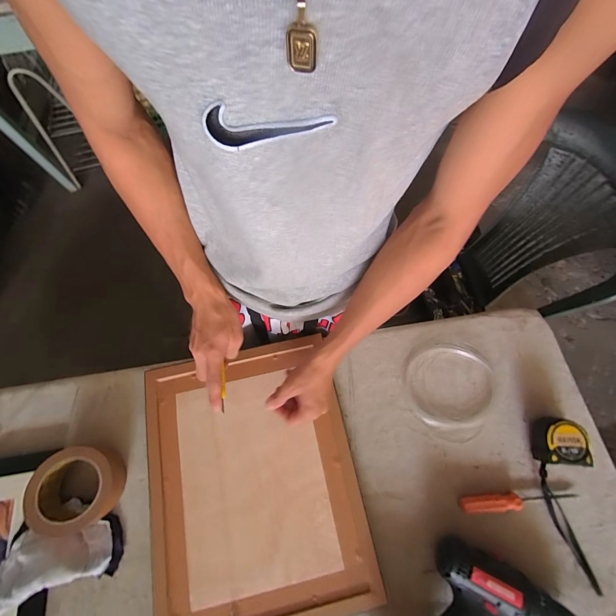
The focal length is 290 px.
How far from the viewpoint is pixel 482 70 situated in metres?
0.148

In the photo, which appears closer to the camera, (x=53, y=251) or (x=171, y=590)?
(x=171, y=590)

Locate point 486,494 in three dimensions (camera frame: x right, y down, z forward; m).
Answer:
(0.270, 0.281, 0.440)

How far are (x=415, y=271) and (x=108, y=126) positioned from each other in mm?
350

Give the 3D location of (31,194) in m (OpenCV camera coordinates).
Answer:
(-1.583, -0.651, 1.668)

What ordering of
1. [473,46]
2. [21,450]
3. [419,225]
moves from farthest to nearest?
[21,450] > [419,225] > [473,46]

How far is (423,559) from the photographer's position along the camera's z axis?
1.367 ft

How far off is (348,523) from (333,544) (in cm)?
3.5

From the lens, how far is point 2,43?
3.659ft

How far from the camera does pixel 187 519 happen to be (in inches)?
16.94

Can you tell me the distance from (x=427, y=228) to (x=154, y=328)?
6.158 ft

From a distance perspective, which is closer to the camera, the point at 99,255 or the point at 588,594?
the point at 588,594

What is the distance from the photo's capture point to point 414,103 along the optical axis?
0.161 m

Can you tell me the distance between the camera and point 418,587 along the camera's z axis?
1.322 feet

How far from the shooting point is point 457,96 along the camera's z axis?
16.1 cm

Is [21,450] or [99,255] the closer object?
[21,450]

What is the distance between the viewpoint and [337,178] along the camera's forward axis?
8.38 inches

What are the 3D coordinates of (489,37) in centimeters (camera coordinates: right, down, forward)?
(8.4, -12.6, 13.5)

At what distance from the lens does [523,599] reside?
0.367m

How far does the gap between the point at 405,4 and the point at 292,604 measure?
60.3cm

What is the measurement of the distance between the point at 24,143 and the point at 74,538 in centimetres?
187.1

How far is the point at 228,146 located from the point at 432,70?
0.122 metres

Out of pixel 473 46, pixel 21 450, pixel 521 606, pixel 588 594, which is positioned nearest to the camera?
pixel 473 46
